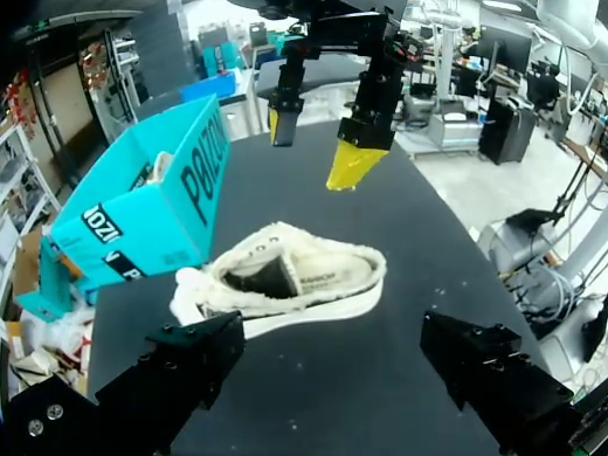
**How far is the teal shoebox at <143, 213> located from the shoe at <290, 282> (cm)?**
21.5

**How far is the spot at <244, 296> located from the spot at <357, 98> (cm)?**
18.5

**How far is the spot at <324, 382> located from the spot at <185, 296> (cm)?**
18.3

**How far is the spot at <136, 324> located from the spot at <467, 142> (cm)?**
228.3

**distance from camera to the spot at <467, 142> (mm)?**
1654

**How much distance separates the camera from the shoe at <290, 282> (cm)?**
24.3

